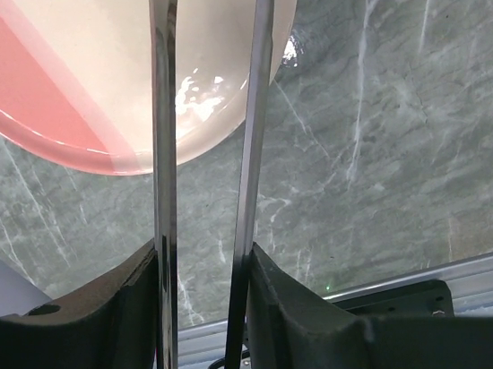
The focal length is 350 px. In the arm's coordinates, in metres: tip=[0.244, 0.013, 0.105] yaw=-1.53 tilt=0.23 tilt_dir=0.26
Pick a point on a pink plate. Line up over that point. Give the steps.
Pink plate: at (47, 64)
Spot straight below the gripper: (220, 139)
Error right in the picture ≈ -0.096 m
Error up in the picture ≈ 0.048 m
Picture right, in the arm's axes = (cos(yaw), sin(yaw)) = (cos(-1.53), sin(-1.53)) = (0.041, -0.999)
Picture up, in the arm's axes = (-sin(yaw), cos(yaw)) = (0.999, 0.041)
Move = error right * picture right + error up * picture up = -0.096 * (0.041, -0.999) + 0.048 * (0.999, 0.041) = (0.044, 0.098) m
Target = tip + move = (0.244, 0.013) + (0.044, 0.098) = (0.288, 0.111) m
Length of the move = sqrt(0.044^2 + 0.098^2) = 0.107 m
Already lined up (within 0.02 m)? 0.107 >= 0.02, so no
